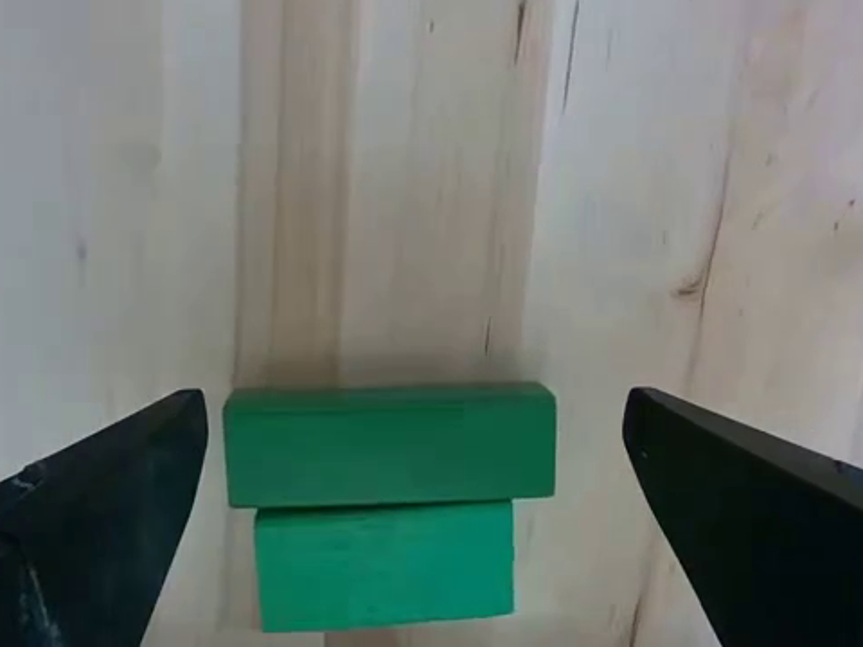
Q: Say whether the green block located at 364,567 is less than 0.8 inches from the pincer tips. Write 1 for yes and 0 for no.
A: 0
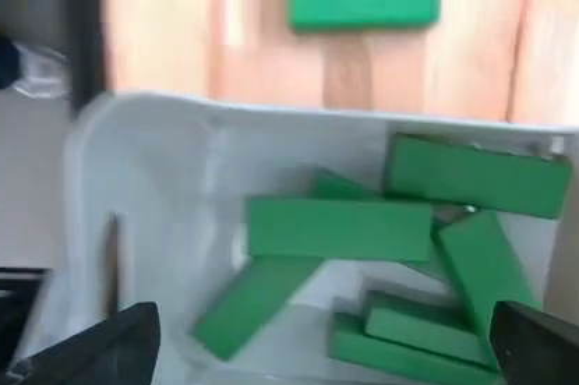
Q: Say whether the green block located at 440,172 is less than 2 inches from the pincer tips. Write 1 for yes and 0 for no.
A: 0
